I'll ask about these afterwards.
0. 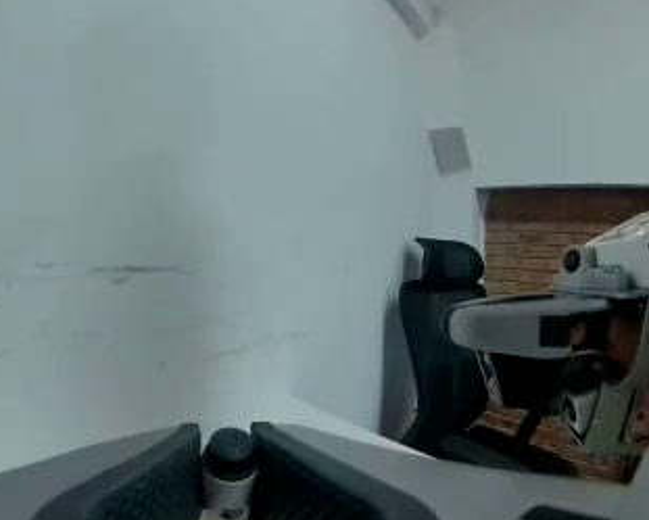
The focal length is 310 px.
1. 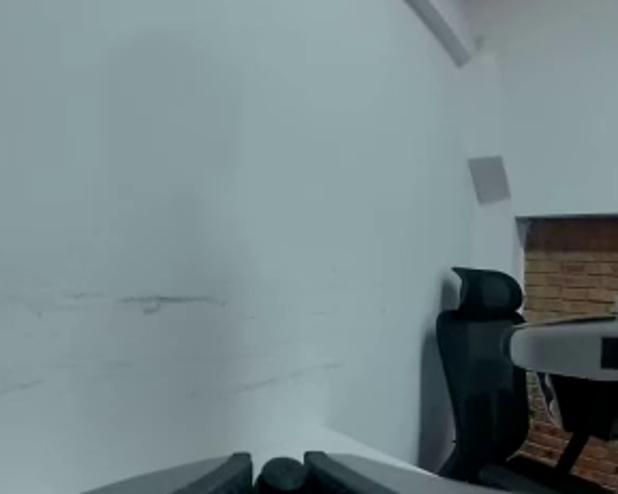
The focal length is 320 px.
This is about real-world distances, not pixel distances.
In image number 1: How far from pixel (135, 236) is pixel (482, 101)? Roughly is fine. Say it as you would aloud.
One thousand five hundred fifty-seven millimetres.
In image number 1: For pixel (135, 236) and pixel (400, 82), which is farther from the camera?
Pixel (400, 82).
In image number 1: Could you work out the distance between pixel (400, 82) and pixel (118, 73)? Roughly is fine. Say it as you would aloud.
Eight hundred twenty-two millimetres.
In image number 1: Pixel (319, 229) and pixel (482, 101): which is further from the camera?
Pixel (482, 101).
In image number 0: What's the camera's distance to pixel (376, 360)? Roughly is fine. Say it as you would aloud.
One thousand twenty-one millimetres.
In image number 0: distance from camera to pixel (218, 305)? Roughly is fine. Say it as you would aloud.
Four hundred ninety-four millimetres.
